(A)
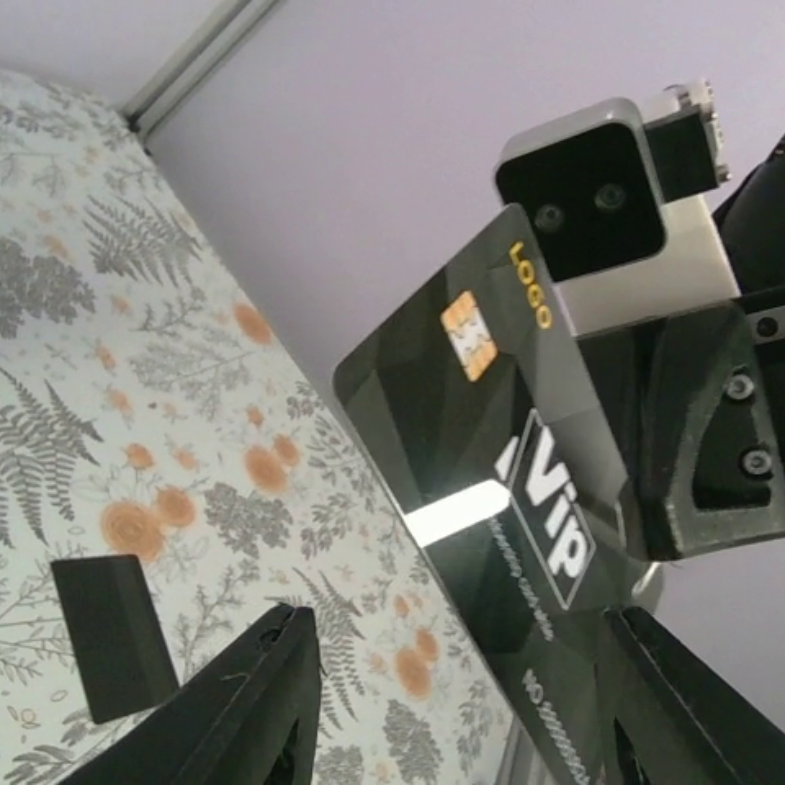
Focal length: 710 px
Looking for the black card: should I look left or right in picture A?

left

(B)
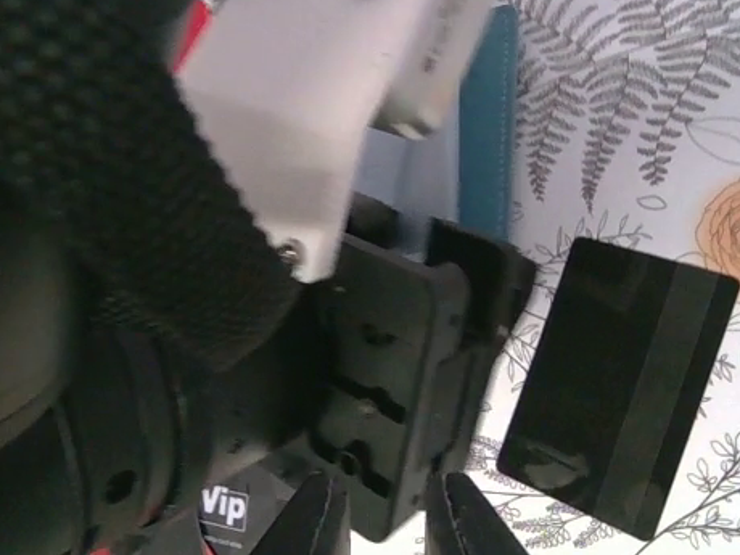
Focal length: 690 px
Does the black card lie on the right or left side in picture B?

right

